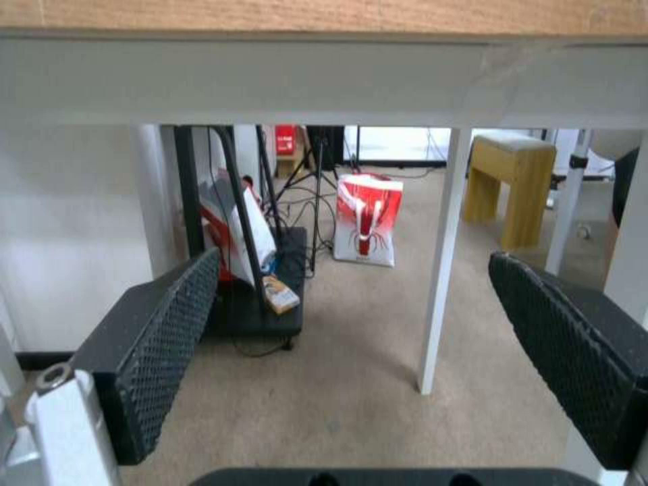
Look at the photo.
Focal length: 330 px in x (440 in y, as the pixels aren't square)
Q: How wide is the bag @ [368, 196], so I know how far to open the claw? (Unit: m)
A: 0.27 m.
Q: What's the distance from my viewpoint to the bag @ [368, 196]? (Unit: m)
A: 1.48 m.
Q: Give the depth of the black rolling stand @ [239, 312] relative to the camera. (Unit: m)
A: 1.13 m.
